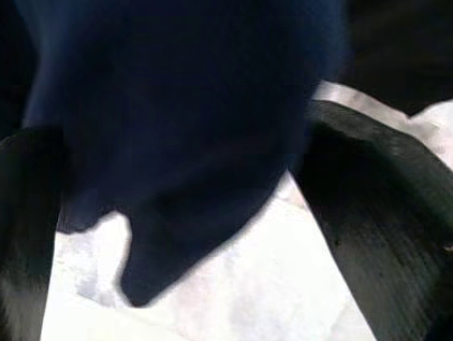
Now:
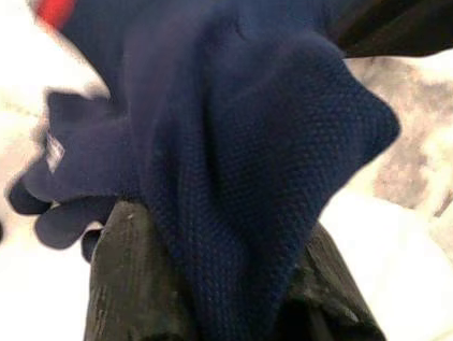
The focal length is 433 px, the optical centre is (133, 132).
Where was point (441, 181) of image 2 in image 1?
hidden
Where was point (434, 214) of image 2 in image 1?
hidden
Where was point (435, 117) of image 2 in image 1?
hidden
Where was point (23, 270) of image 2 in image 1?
hidden
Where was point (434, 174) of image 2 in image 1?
hidden
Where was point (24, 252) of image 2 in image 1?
hidden
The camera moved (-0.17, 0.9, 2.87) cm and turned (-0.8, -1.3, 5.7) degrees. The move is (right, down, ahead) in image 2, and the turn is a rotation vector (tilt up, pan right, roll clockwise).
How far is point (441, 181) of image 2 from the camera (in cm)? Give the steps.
In image 1: hidden, so can't triangulate
Depth ≈ 87.6 cm
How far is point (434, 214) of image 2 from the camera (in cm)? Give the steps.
In image 1: hidden, so can't triangulate
Depth ≈ 86.1 cm
